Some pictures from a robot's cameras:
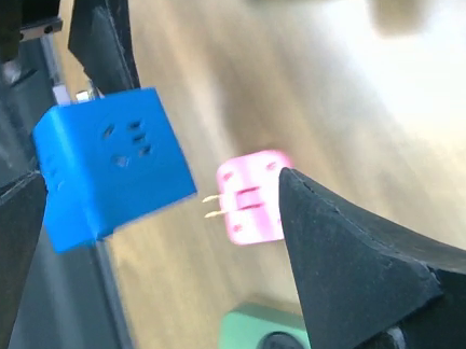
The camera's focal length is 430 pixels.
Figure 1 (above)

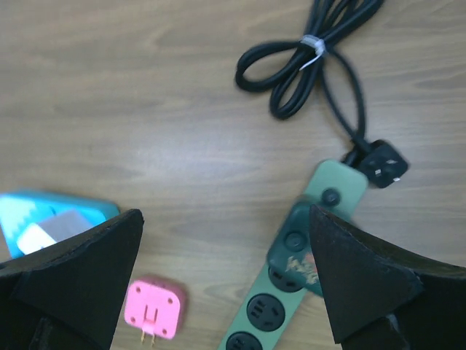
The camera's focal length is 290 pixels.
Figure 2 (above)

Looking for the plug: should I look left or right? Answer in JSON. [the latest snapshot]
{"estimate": "right"}
